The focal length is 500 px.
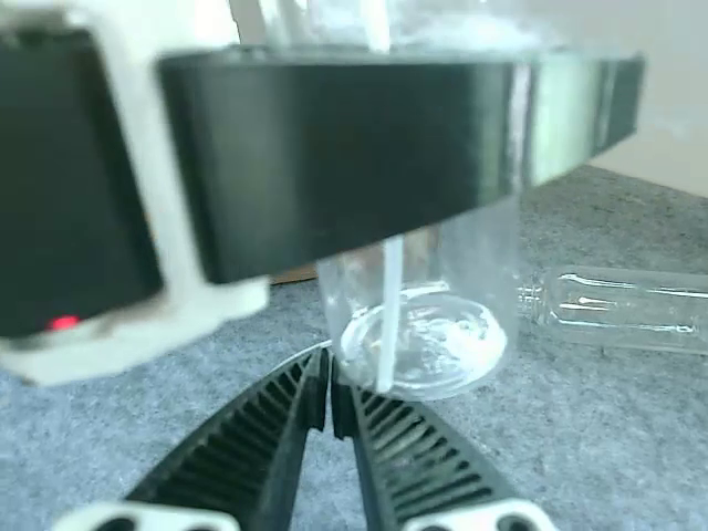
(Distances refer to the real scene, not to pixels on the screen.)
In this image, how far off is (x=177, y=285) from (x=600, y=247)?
0.324 m

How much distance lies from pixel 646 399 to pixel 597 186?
20.7 centimetres

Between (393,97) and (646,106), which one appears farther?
(646,106)

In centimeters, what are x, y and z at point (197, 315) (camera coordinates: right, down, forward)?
(-2.1, 0.6, 6.1)

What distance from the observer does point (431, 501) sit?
79 mm

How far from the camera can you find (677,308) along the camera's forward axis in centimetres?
28.5

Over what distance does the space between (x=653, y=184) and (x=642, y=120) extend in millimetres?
51

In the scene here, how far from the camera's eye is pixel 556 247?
0.330 m

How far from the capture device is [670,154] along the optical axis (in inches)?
14.98

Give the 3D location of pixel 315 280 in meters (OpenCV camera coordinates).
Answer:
(-0.031, 0.009, 0.301)

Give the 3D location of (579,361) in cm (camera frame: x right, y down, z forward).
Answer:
(10.8, 4.8, 25.4)

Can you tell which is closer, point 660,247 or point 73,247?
point 73,247

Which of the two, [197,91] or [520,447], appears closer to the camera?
[197,91]

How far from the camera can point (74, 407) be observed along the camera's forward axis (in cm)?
22.9

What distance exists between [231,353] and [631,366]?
0.663 feet

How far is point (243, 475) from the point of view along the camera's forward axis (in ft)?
0.283

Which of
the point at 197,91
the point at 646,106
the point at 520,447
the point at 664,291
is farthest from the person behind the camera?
the point at 646,106

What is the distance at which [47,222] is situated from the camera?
0.173 ft

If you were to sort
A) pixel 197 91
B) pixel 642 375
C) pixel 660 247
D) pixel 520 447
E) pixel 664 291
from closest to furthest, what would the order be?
pixel 197 91 → pixel 520 447 → pixel 642 375 → pixel 664 291 → pixel 660 247

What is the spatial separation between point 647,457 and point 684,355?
0.072m

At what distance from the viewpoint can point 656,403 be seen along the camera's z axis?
0.234 metres

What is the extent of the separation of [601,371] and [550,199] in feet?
0.542

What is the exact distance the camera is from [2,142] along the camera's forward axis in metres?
0.049
